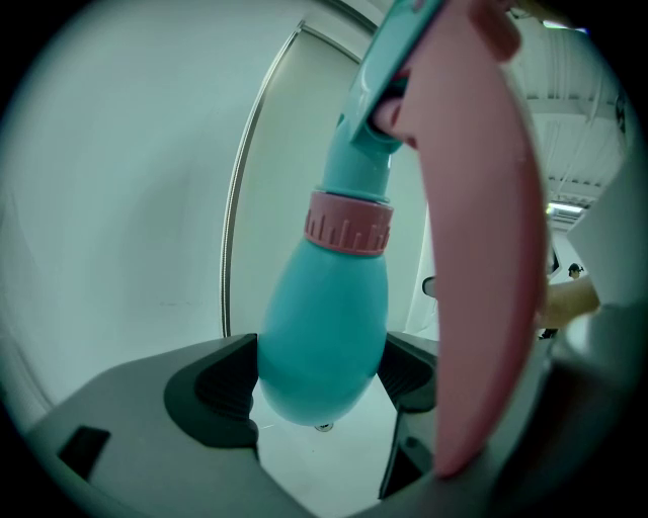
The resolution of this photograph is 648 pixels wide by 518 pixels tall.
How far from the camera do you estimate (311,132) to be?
0.550 meters

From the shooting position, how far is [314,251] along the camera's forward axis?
0.053 metres

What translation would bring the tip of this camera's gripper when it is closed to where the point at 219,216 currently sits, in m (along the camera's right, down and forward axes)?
(-0.284, -0.168, 0.240)

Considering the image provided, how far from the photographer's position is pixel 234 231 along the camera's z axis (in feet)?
1.575

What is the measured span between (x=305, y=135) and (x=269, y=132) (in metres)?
0.153

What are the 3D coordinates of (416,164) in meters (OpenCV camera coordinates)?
(0.796, -0.816, 1.067)

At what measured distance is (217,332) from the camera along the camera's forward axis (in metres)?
0.390

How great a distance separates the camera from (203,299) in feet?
1.167

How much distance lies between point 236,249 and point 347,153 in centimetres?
54.8

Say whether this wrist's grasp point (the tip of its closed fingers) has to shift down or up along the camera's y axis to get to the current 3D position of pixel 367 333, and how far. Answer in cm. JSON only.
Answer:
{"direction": "up", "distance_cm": 2.3}

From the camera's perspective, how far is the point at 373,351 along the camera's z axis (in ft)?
0.202

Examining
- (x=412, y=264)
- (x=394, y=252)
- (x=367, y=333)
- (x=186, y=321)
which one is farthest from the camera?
(x=412, y=264)

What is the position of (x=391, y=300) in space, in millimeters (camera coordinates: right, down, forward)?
(527, 327, 1114)

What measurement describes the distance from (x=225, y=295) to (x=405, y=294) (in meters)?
1.327

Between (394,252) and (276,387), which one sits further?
(394,252)

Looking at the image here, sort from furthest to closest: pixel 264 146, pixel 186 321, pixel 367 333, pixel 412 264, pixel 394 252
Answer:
pixel 412 264 → pixel 394 252 → pixel 264 146 → pixel 186 321 → pixel 367 333

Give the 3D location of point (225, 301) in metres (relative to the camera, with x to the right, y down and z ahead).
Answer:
(-0.358, 0.156, 0.489)

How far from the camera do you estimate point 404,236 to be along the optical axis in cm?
106.7

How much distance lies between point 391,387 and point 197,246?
0.461 meters

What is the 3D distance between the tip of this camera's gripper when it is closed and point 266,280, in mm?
516

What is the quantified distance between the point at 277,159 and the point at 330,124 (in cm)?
34.5

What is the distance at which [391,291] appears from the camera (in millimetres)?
1087

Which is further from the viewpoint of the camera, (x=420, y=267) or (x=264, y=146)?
(x=420, y=267)

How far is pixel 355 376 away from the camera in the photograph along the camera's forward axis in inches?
2.39

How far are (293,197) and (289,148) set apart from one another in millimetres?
206

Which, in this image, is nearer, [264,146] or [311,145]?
[264,146]

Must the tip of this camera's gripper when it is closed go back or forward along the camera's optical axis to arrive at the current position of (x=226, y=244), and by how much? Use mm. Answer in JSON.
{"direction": "forward", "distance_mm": 339}
